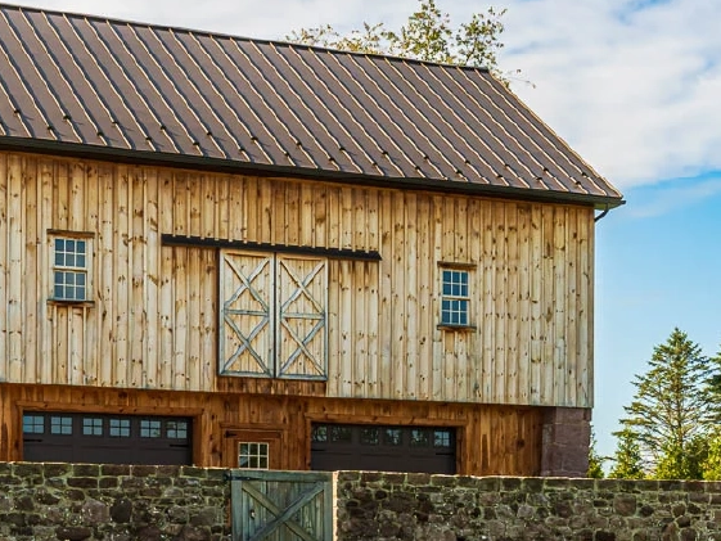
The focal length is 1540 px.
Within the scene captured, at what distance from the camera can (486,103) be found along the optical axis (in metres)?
30.8

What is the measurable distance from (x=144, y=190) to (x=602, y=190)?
8347 mm

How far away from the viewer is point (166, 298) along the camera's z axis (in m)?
24.5

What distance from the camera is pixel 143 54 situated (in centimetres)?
2818

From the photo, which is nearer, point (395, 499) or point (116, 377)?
point (395, 499)

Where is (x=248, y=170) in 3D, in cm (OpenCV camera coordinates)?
(-183, -164, 2518)

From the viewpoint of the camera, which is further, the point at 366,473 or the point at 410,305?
the point at 410,305

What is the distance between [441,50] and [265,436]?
22481 millimetres

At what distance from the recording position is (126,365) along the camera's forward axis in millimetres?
24080

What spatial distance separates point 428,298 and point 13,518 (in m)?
11.0

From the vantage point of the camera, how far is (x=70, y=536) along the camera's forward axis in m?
17.2

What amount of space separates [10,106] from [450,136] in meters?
8.27

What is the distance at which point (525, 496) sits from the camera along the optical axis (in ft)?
65.6

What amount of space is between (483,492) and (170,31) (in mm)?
13473

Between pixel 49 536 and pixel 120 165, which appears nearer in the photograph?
pixel 49 536

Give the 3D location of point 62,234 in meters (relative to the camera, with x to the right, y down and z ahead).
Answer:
(-4.65, -0.56, 23.84)

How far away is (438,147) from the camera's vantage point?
2773cm

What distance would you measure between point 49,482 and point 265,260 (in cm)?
869

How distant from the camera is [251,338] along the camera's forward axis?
81.9 feet

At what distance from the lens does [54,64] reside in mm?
26478

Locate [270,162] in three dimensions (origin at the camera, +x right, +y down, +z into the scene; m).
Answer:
(-1.48, -1.77, 25.25)
